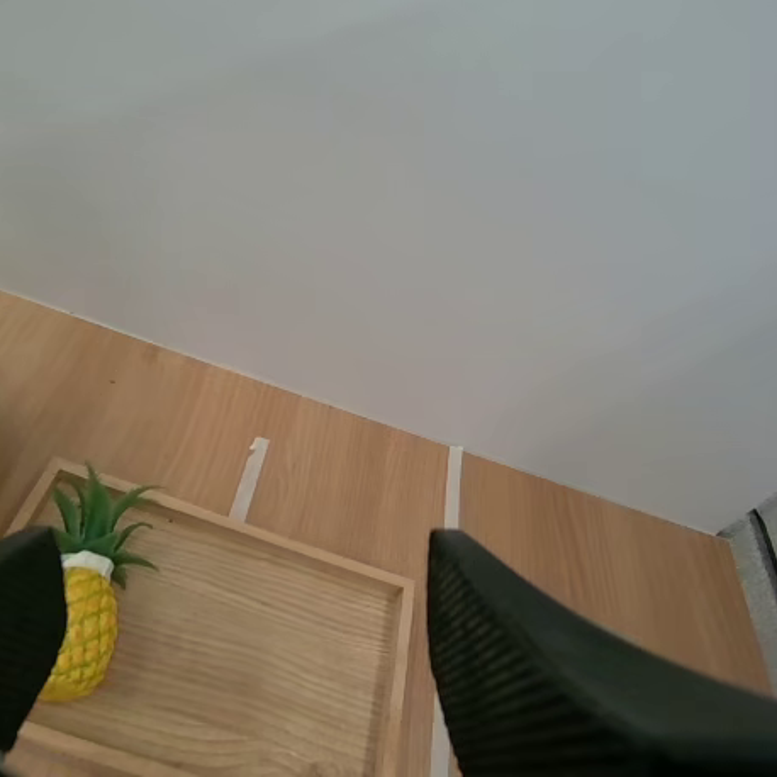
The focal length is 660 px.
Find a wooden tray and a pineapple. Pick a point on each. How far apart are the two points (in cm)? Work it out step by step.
Wooden tray: at (265, 645), depth ≈ 40.9 cm
Pineapple: at (90, 543), depth ≈ 37.2 cm
Gap in the image plane ≈ 12.1 cm
Depth gap = 40.9 - 37.2 = 3.7 cm
Distance = √(gap in the image plane² + depth gap²) = √(12.1² + 3.7²) = 12.7 cm
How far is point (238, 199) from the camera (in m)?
0.44
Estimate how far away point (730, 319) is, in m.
0.43
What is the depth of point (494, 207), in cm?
41.1
